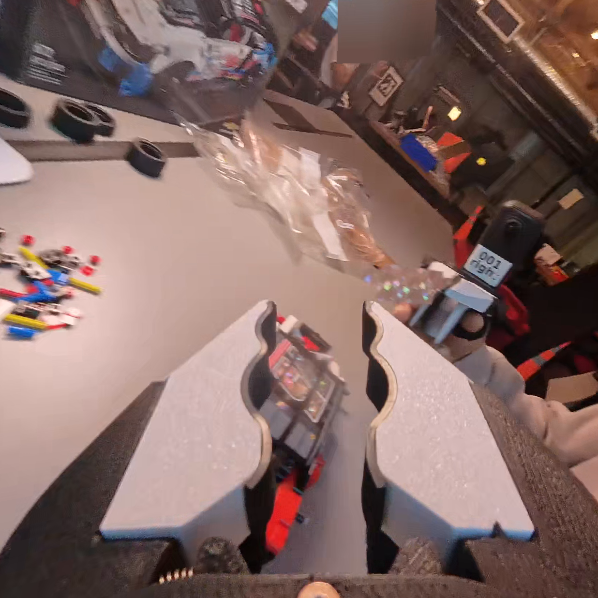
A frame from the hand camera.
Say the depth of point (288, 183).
Approx. 606 mm.
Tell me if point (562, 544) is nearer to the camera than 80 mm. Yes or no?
Yes.
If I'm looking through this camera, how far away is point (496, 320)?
Approx. 1088 mm.
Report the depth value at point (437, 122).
Approx. 5104 mm.
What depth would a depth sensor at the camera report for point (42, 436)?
Approx. 220 mm.
